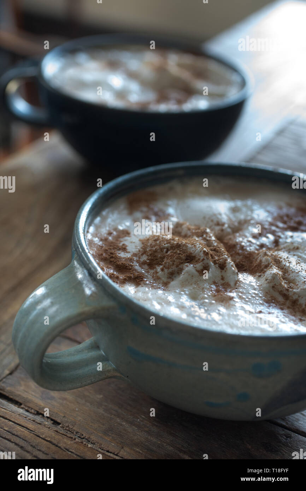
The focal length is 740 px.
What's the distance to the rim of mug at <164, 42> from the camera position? The camera is 49.1 centimetres from the rim of mug at <164, 42>.
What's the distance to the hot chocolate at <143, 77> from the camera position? The camera is 44.7 centimetres from the hot chocolate at <143, 77>.
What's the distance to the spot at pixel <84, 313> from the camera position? The camera is 24.0 centimetres from the spot at pixel <84, 313>.
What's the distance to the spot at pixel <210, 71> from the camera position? The camera is 46.3 centimetres from the spot at pixel <210, 71>.
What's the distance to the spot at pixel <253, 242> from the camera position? The camera is 29.3 centimetres from the spot at pixel <253, 242>.
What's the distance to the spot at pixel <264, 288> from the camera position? The camera is 26.6 centimetres from the spot at pixel <264, 288>.
